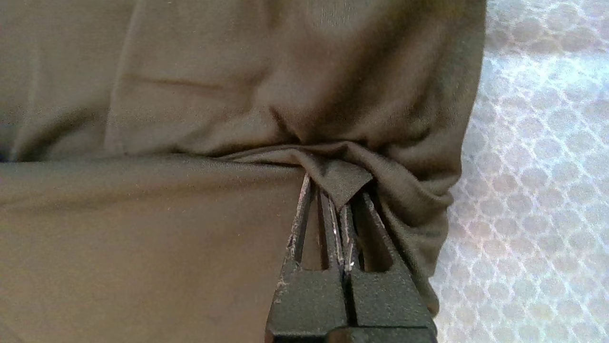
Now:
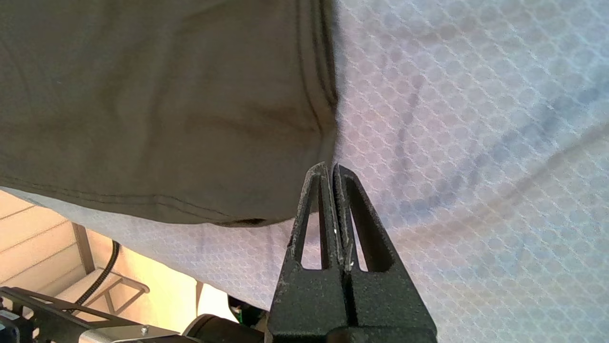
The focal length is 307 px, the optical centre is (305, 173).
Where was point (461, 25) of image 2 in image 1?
out of view
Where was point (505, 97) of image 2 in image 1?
out of view
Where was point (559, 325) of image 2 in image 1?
out of view
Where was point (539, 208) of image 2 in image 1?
out of view
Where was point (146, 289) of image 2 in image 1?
out of view
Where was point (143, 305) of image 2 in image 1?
out of view
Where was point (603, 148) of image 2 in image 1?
out of view
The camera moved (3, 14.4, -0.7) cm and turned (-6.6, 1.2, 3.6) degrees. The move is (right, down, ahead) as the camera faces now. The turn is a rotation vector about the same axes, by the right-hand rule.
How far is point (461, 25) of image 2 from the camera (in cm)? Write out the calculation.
Same point in image 1: out of view, so can't triangulate
Depth ≈ 12.9 cm
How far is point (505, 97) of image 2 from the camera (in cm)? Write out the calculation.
Same point in image 1: out of view, so can't triangulate
Depth ≈ 13.2 cm
